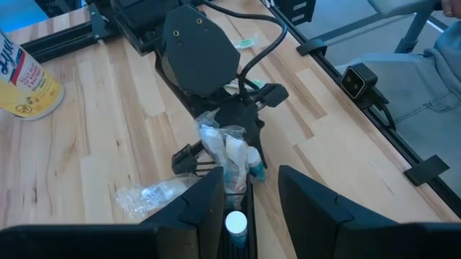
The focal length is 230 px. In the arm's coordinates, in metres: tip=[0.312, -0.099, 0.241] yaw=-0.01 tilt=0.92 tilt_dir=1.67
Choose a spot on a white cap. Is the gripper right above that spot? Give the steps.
White cap: pixel (256, 158)
Where the gripper would land: (265, 241)
Offset right in the image ≈ -0.003 m
Offset up in the image ≈ 0.094 m
Image right, in the arm's axes = (cos(yaw), sin(yaw)) = (cos(-0.01), sin(-0.01)) = (1.000, -0.010)
Image up, in the arm's axes = (-sin(yaw), cos(yaw)) = (0.010, 1.000)
Move = offset right × image right + offset up × image up = -0.003 × (1.000, -0.010) + 0.094 × (0.010, 1.000) = (-0.002, 0.094) m
Goal = tip + move = (0.312, -0.099) + (-0.002, 0.094) = (0.310, -0.005) m
Length of the move = √((-0.002)² + 0.094²) = 0.094 m
Lined up (within 0.02 m)? 0.094 ≥ 0.02, so no
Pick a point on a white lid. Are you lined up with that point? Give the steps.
White lid: pixel (235, 219)
Where the gripper would land: (265, 241)
Offset right in the image ≈ -0.027 m
Offset up in the image ≈ 0.010 m
Image right, in the arm's axes = (cos(yaw), sin(yaw)) = (cos(-0.01), sin(-0.01)) = (1.000, -0.010)
Image up, in the arm's axes = (-sin(yaw), cos(yaw)) = (0.010, 1.000)
Move = offset right × image right + offset up × image up = -0.027 × (1.000, -0.010) + 0.010 × (0.010, 1.000) = (-0.027, 0.010) m
Goal = tip + move = (0.312, -0.099) + (-0.027, 0.010) = (0.285, -0.089) m
Length of the move = √((-0.027)² + 0.010²) = 0.029 m
Lined up (within 0.02 m)? 0.029 ≥ 0.02, so no
